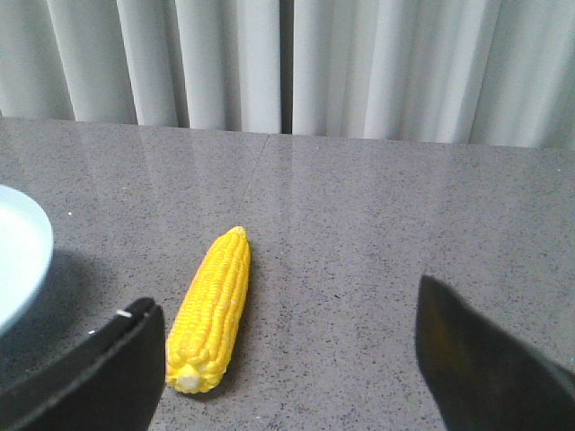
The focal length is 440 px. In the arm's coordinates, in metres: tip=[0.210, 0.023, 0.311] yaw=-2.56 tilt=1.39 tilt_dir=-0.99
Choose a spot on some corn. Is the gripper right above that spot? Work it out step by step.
Corn: at (211, 310)
Spot straight below the gripper: below the image
Gap right in the image ~ -0.063 m
Gap up in the image ~ 0.155 m
Image right, in the arm's axes = (cos(yaw), sin(yaw)) = (cos(-2.56), sin(-2.56)) = (-0.836, -0.549)
Image up, in the arm's axes = (-sin(yaw), cos(yaw)) = (0.549, -0.836)
Move = gap right * image right + gap up * image up = -0.063 * (-0.836, -0.549) + 0.155 * (0.549, -0.836) = (0.138, -0.095) m
New position = tip + move = (0.210, 0.023) + (0.138, -0.095) = (0.348, -0.072) m
Distance to move = sqrt(0.138**2 + (-0.095)**2) = 0.168 m
Lined up (within 0.02 m)? 0.168 >= 0.02, so no
